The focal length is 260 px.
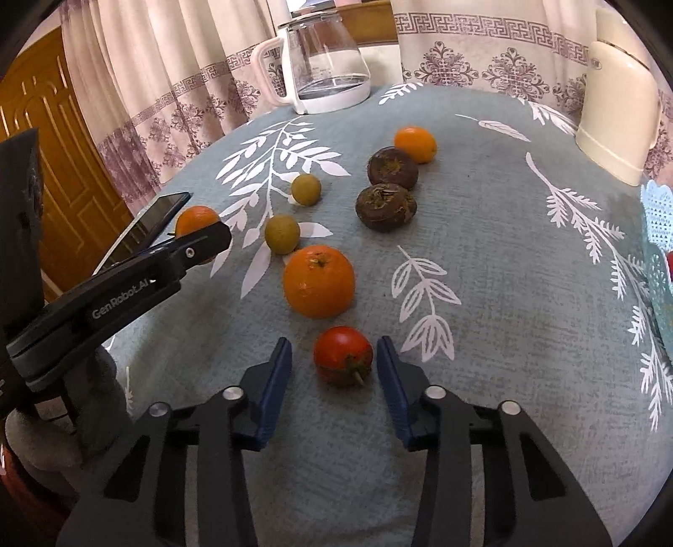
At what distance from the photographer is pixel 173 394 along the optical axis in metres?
0.127

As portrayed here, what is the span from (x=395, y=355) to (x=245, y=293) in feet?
0.360

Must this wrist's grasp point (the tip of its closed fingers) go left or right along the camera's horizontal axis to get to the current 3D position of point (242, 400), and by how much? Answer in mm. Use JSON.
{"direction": "left", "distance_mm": 30}

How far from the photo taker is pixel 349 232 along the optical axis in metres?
0.180

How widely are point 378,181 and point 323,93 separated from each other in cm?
28.8

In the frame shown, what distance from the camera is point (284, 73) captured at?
334 mm

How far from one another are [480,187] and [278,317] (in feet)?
0.607

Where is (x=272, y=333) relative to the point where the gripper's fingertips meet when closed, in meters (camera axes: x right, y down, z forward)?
(-0.036, -0.005, 0.013)

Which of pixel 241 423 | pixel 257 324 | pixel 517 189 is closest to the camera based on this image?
pixel 241 423

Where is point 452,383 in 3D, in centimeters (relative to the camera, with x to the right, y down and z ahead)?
(5.5, 4.9, 10.5)

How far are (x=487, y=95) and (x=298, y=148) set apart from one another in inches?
14.30

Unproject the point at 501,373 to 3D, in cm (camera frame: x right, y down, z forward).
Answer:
(8.1, 4.6, 10.0)

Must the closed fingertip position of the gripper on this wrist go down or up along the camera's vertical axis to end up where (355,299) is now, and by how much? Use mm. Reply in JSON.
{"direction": "up", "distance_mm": 24}

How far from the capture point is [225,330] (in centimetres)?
15.0

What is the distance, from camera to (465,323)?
0.121 meters

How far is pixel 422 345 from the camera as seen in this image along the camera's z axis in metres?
0.120

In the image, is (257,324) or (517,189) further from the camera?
(517,189)

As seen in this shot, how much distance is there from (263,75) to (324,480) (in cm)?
48.2

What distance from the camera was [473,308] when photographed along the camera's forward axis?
0.124m

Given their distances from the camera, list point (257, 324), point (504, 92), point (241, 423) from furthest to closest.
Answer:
point (504, 92) → point (257, 324) → point (241, 423)

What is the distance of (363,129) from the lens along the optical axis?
0.929 feet

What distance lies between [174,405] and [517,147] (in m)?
0.380

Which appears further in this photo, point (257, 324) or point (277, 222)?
point (277, 222)

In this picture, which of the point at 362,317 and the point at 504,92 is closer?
the point at 362,317

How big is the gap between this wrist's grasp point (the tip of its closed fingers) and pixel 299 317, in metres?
0.031

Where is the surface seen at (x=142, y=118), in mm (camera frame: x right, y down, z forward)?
(-882, -733, 773)

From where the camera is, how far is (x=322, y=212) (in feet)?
0.659
